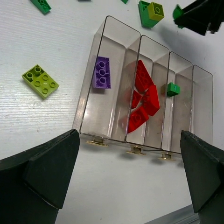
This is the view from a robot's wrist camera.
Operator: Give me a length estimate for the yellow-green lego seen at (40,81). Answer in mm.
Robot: 50 millimeters
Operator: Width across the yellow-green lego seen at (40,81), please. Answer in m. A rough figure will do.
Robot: 0.03 meters
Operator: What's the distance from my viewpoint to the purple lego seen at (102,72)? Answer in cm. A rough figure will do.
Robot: 36 centimeters
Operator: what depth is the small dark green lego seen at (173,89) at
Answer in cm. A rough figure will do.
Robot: 44 centimeters
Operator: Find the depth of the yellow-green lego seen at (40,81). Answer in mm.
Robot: 291 millimeters
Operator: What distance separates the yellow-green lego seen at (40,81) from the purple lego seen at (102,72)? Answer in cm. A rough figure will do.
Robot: 11 centimeters
